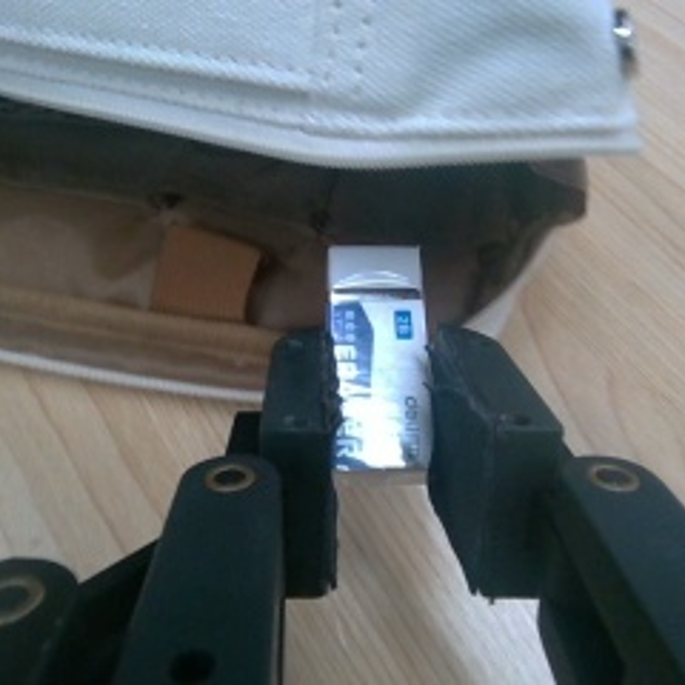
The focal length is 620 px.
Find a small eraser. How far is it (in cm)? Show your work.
Location: (378, 355)
Opposite edges: (334, 361), (425, 357)
Size in the image = √((425 - 334)² + (361 - 357)²) = 91 px
Actual size ≈ 1.3 cm
Depth = focal length · actual size / size in the image = 620 · 1.3 / 91 = 8.9 cm
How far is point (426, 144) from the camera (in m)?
0.084
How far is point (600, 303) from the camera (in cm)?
15.5
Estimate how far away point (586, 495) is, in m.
0.066
